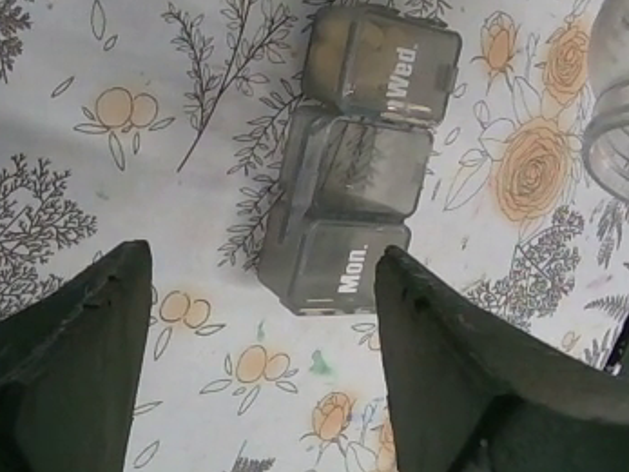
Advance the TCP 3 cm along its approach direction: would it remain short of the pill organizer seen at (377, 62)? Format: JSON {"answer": true}
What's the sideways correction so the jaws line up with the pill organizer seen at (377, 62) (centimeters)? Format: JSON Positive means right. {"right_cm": 3.0}
